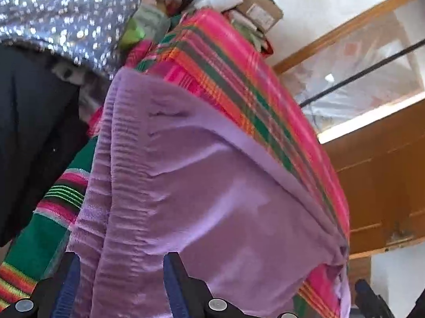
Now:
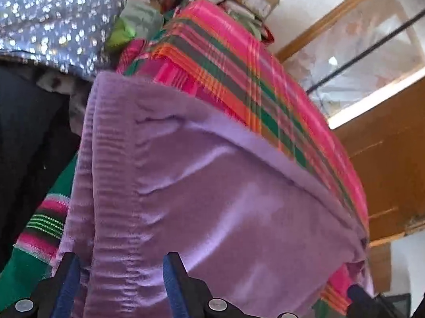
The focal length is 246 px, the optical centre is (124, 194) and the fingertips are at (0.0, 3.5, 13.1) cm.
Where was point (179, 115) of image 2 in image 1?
[186, 113]
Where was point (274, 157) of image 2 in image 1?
[264, 159]
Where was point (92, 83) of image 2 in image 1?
[101, 76]
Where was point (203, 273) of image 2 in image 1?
[197, 252]
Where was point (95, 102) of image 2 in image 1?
[116, 93]
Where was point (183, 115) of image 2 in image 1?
[190, 113]
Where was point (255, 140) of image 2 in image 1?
[248, 142]
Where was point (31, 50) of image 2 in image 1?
[49, 40]
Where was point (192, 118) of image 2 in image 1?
[197, 116]
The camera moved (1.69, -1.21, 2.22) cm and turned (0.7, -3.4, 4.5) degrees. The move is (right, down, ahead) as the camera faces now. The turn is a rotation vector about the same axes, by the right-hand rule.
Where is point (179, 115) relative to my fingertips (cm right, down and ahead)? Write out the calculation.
Same point in image 1: (186, 113)
Lens distortion: small
Without the rotation = (186, 113) rotated by (-0.7, 3.4, -4.5) degrees = (195, 110)
Shift in x = 195 - 179 = 16 px
Pixels from centre = 195 - 124 = 71 px
Depth = (focal length × move right - pixels from centre × move ahead) / shift = (246 × 1.69 - 71 × 2.22) / 16 = (415.74 - 157.62) / 16 = 258.12 / 16 = 16.1 cm
Right of the camera ≈ 3.8 cm
Down from the camera ≈ -5.5 cm
Offset = (right, down, depth) - fingertips = (3.8, -5.5, 16.1) - (0.0, 3.5, 13.1) = (3.8, -9.0, 3.0) cm
Between the fingers? no
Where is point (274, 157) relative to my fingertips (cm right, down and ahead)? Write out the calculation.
Same point in image 1: (264, 159)
Lens distortion: too large to triangulate
Estimated depth ≈ 20.0 cm
Right of the camera ≈ 14.3 cm
Down from the camera ≈ -3.6 cm
Offset = (right, down, depth) - fingertips = (14.3, -3.6, 20.0) - (0.0, 3.5, 13.1) = (14.3, -7.1, 6.9) cm
Between the fingers? no
